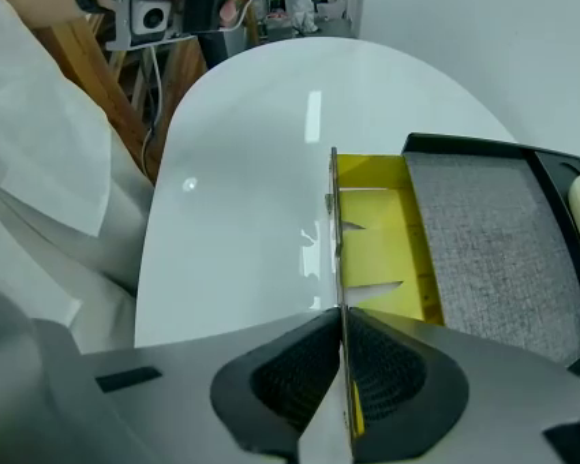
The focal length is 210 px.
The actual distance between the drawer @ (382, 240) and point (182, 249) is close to 19.9 cm.
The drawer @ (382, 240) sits 16.9 cm from the camera.
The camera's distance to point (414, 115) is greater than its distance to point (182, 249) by 3.5 cm.
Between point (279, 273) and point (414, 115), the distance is 30.2 cm.
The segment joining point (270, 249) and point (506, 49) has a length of 57.0 cm.
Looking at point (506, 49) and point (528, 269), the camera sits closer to point (528, 269).
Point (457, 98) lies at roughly 26.2 cm from the camera.
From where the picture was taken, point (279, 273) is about 19.2 cm away.
